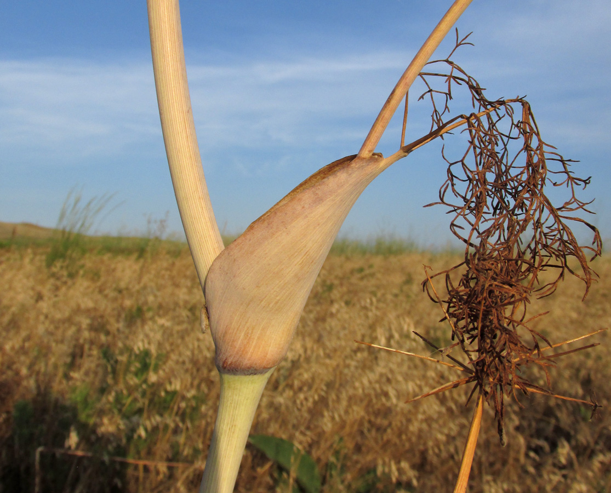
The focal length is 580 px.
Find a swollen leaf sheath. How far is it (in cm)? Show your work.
Pixel: (278, 267)
Opposite edges: (216, 364), (350, 157)
Size in the image = √((350 − 216)² + (364 − 157)²) = 247 px
Physical size ≈ 6.0 cm
Depth = focal length × physical size / size in the image = 580 × 6.0 / 247 = 14.1 cm
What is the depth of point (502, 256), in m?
0.156
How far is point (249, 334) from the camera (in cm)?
14.6
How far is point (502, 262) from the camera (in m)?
0.158
